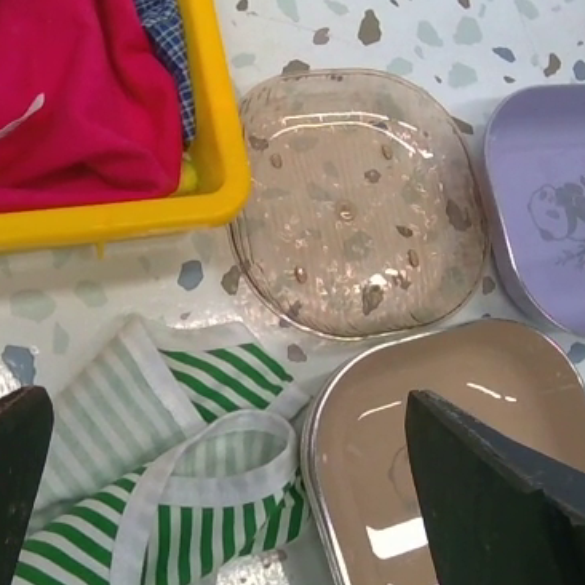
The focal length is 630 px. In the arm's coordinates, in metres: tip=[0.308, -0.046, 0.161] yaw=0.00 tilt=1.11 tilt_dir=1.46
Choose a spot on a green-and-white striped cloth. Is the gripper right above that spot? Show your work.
Green-and-white striped cloth: pixel (160, 494)
Spot straight below the gripper: (172, 430)
Error right in the image ≈ -0.006 m
Error up in the image ≈ -0.026 m
Image right, in the arm's axes = (cos(yaw), sin(yaw)) = (cos(0.00), sin(0.00)) = (1.000, 0.000)
Image up, in the arm's axes = (-sin(yaw), cos(yaw)) = (0.000, 1.000)
Move = error right · image right + error up · image up = -0.006 · (1.000, 0.000) + (-0.026) · (0.000, 1.000) = (-0.006, -0.026) m
Goal = tip + move = (0.308, -0.046) + (-0.006, -0.026) = (0.302, -0.072) m
Length of the move = √((-0.006)² + (-0.026)²) = 0.027 m
Lined up (within 0.02 m)? 0.027 ≥ 0.02, so no
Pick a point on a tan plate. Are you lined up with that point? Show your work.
Tan plate: pixel (358, 230)
Spot straight below the gripper: (172, 430)
Error right in the image ≈ 0.097 m
Error up in the image ≈ 0.107 m
Image right, in the arm's axes = (cos(yaw), sin(yaw)) = (cos(0.00), sin(0.00)) = (1.000, 0.000)
Image up, in the arm's axes = (-sin(yaw), cos(yaw)) = (0.000, 1.000)
Move = error right · image right + error up · image up = 0.097 · (1.000, 0.000) + 0.107 · (0.000, 1.000) = (0.097, 0.107) m
Goal = tip + move = (0.308, -0.046) + (0.097, 0.107) = (0.405, 0.061) m
Length of the move = √(0.097² + 0.107²) = 0.144 m
Lined up (within 0.02 m)? 0.144 ≥ 0.02, so no
